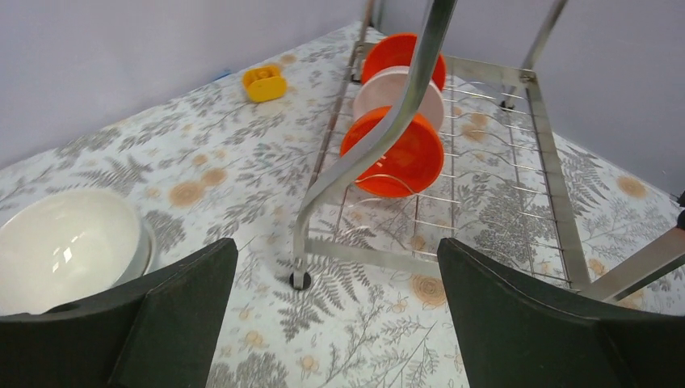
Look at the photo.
How far does the hand need to go straight ahead to be even with the yellow-orange clip? Answer in cm.
38.9

Q: how far are the fingertips from the white bowl @ (74, 240)? Answer in cm.
29.4

Horizontally speaking, is the yellow-orange clip right of the tool tip? Answer yes or no.
no

